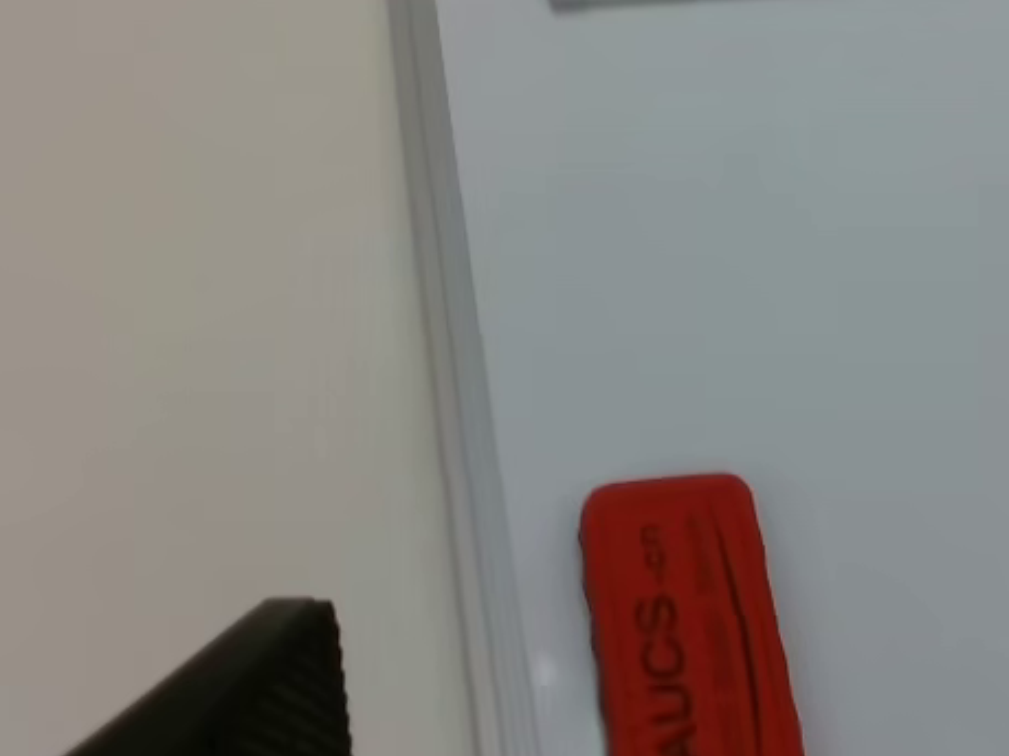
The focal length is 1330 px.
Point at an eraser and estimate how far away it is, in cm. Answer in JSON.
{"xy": [704, 737], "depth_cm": 39.7}
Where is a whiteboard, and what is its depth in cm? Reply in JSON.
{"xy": [825, 245], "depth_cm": 51.0}
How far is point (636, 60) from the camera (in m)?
0.541
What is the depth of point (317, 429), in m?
0.454
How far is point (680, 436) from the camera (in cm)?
46.8
